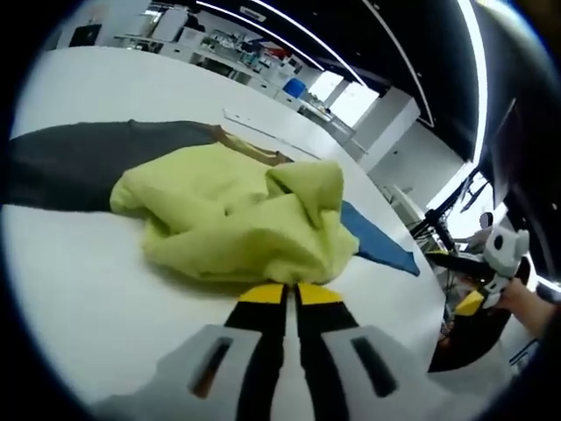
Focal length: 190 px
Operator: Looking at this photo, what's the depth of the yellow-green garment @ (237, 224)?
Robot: Looks like 10.6cm.
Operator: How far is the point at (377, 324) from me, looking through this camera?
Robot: About 17.9cm.
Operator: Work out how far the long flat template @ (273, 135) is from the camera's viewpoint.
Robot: 42.2cm, roughly.
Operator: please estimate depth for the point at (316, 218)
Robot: The camera is 13.8cm from the point at (316, 218).
